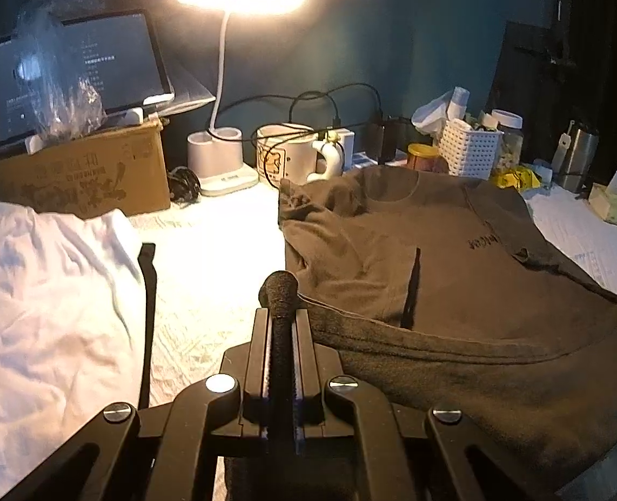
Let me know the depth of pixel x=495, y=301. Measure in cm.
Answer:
About 32.6 cm.
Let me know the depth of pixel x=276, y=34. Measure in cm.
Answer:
About 41.5 cm.
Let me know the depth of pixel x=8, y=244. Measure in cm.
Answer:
About 23.4 cm.
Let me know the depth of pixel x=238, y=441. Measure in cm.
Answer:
About 6.4 cm.
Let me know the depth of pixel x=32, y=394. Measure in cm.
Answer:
About 16.7 cm.
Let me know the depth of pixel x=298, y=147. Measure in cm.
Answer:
About 47.2 cm.
